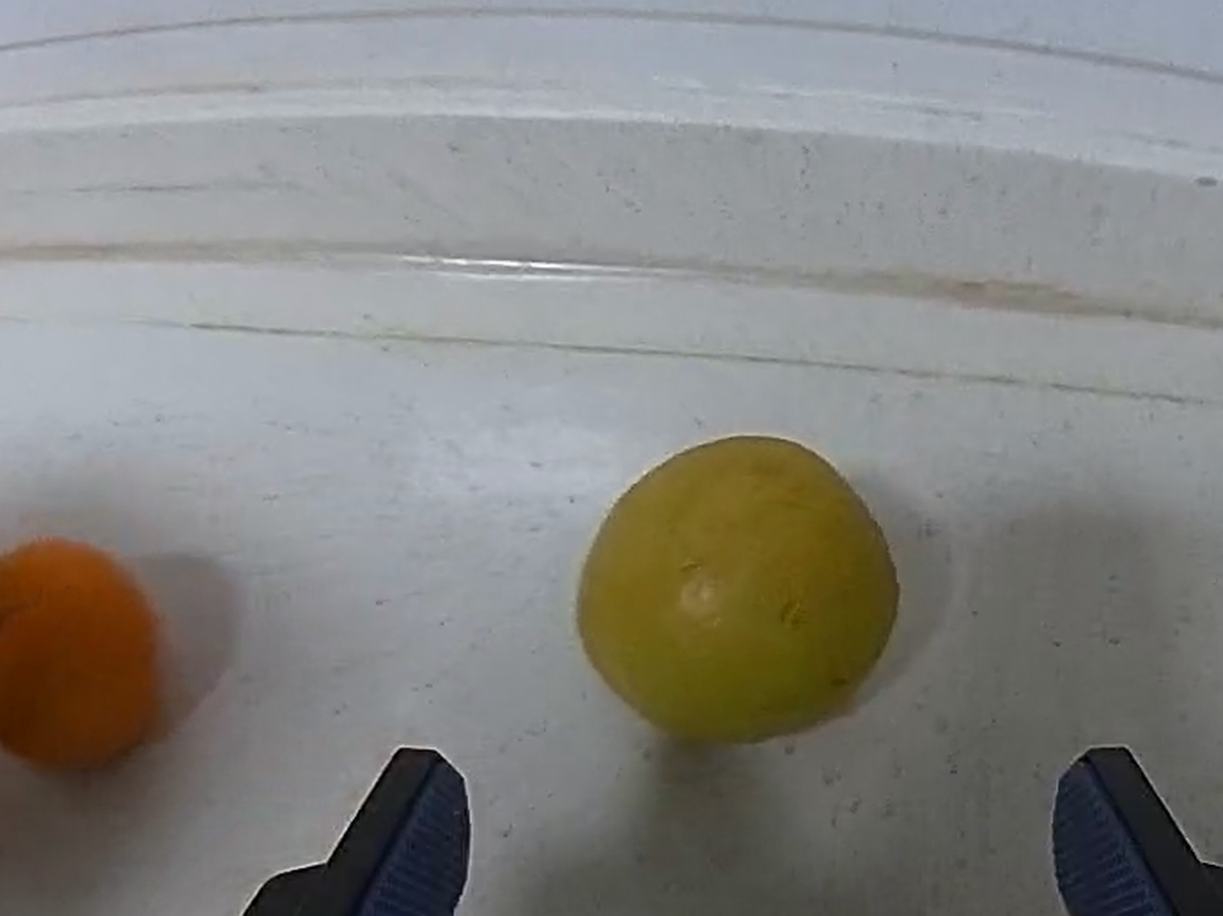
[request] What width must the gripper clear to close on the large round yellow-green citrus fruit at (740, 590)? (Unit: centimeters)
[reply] Roughly 4.8 centimeters.
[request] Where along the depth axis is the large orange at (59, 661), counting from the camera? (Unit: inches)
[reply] The camera is 6.0 inches from the large orange at (59, 661).
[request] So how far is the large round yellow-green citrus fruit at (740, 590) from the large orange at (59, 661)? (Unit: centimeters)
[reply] 11.4 centimeters
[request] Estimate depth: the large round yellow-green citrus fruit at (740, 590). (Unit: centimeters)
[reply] Close to 15.7 centimeters.
